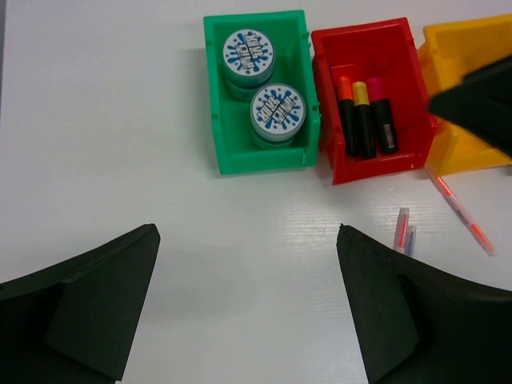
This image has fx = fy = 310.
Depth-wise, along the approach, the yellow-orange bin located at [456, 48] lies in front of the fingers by 341 millimeters.
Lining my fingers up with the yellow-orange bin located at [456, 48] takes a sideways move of 280 millimeters to the right.
